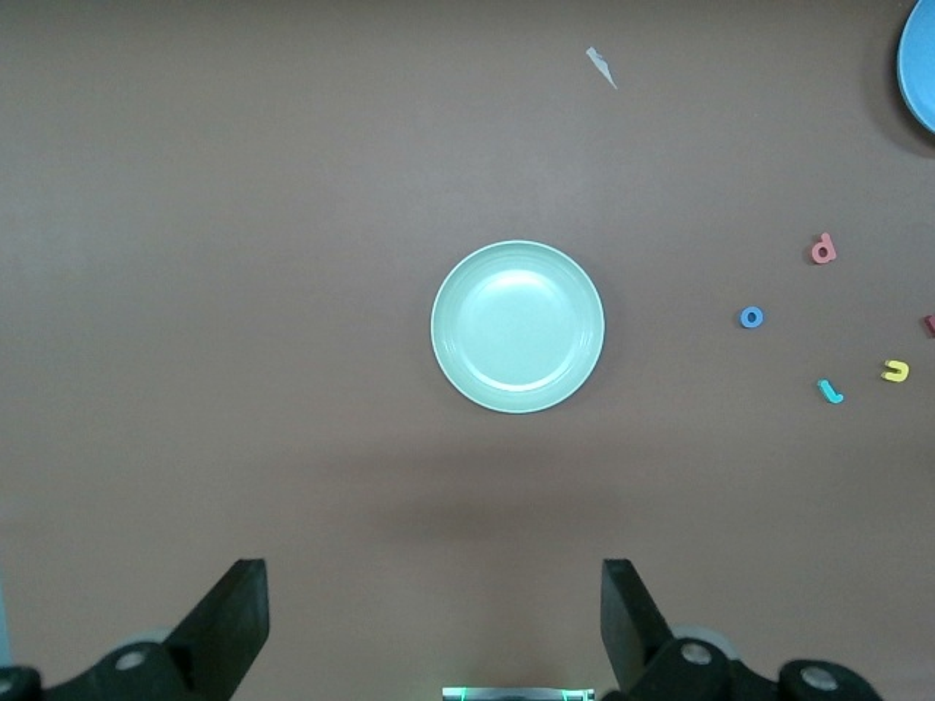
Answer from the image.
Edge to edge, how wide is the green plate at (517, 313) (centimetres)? 19.6 cm.
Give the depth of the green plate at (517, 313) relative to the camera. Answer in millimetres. 664 mm.
